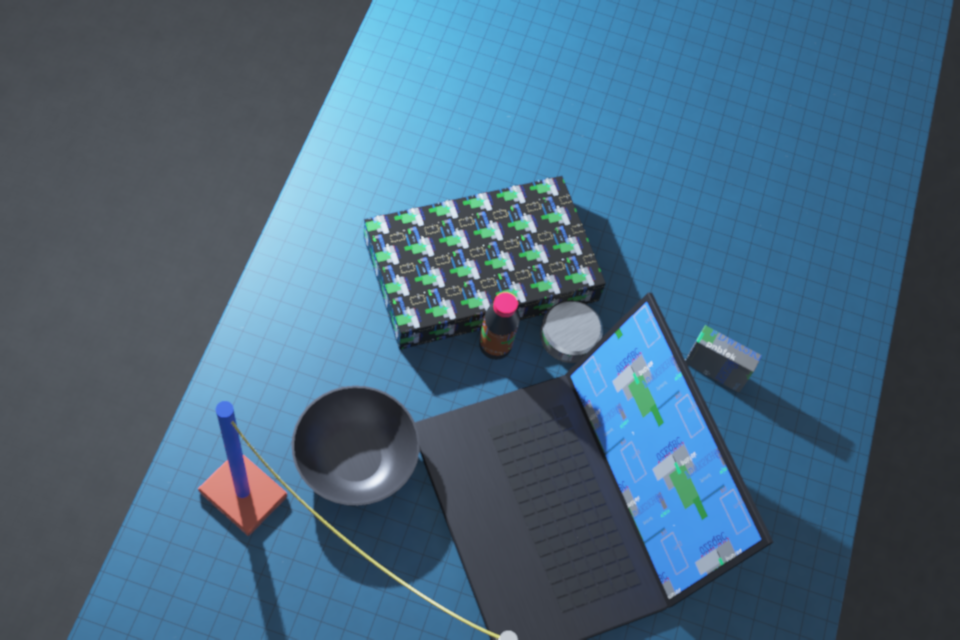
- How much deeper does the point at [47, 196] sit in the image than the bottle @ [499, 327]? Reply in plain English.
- Estimated 3.5 ft.
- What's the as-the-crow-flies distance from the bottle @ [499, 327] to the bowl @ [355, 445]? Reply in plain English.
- 0.8 ft
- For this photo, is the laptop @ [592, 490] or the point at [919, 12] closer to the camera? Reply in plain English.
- It's the laptop @ [592, 490].
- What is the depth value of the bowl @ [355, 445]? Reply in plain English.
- Looks like 5.5 ft.
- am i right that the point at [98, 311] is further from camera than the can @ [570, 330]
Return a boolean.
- true
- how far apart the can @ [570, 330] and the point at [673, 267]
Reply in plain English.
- Estimated: 0.7 ft.
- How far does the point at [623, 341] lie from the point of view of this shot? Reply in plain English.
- It's roughly 5.3 ft from the lens.
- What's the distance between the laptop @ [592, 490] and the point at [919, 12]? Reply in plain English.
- Best guess: 3.5 ft.
